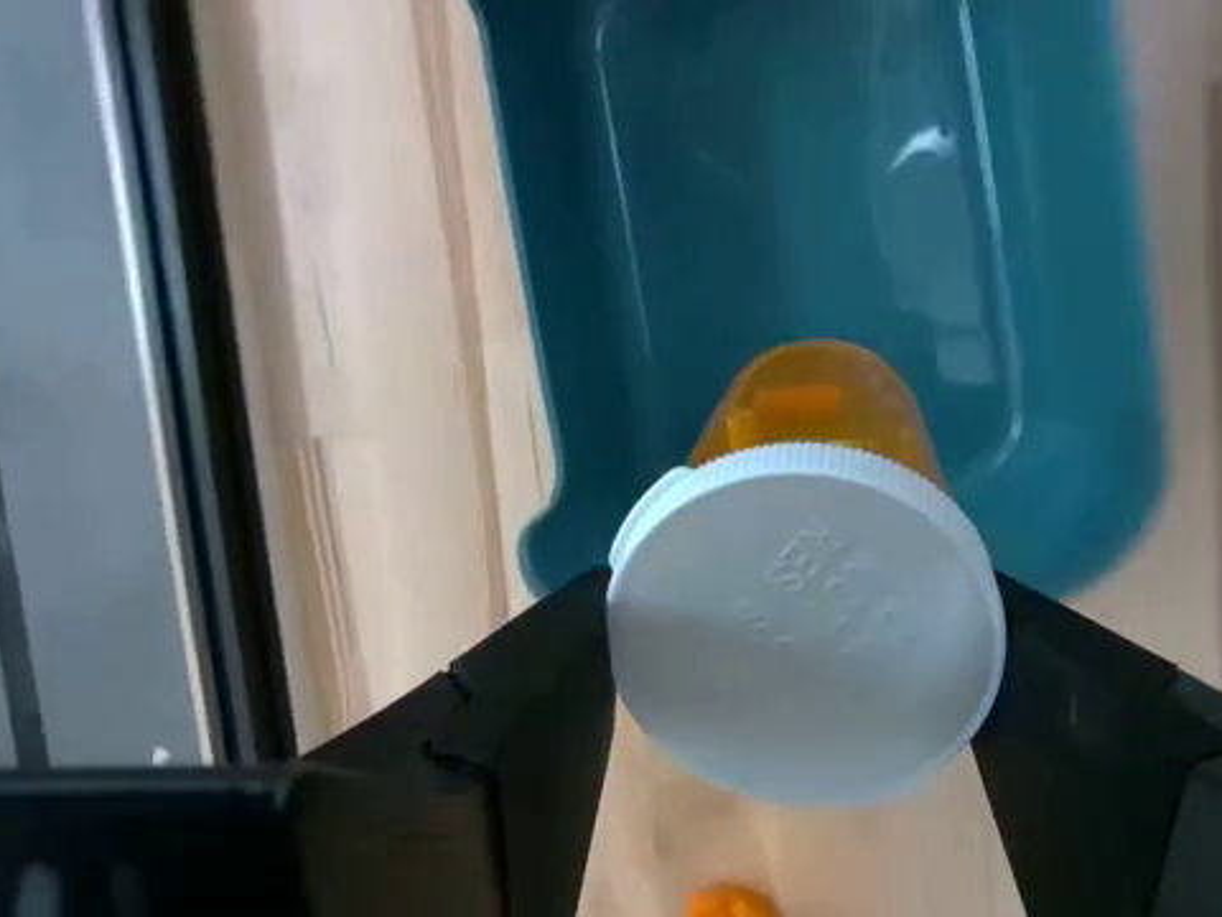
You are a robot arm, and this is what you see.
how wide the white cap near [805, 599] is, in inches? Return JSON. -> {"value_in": 1.7}
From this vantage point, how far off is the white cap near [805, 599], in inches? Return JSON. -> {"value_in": 3.5}
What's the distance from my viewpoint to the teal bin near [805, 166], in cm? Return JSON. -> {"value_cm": 24.2}
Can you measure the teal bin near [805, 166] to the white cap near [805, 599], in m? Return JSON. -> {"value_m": 0.185}
